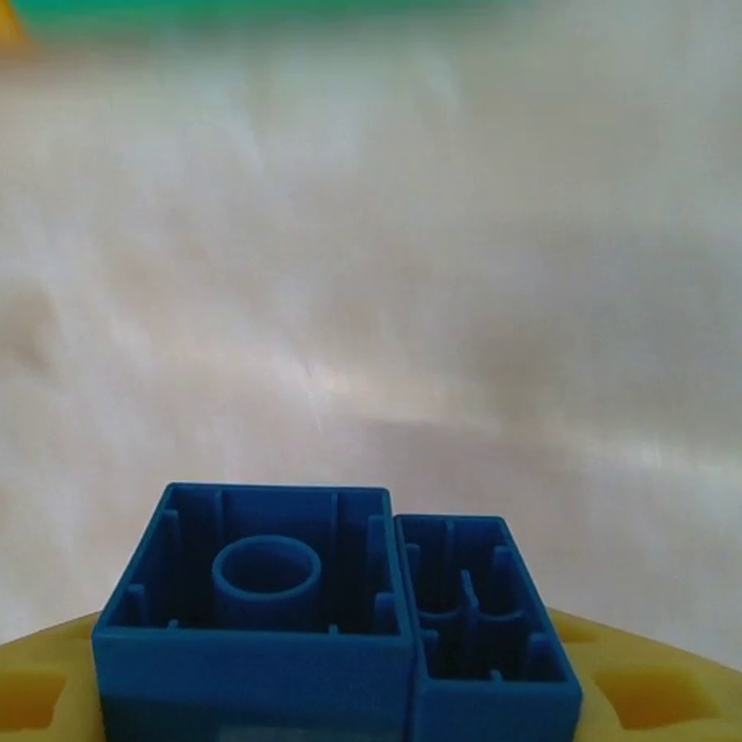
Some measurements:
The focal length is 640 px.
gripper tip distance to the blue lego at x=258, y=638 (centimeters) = 3.5
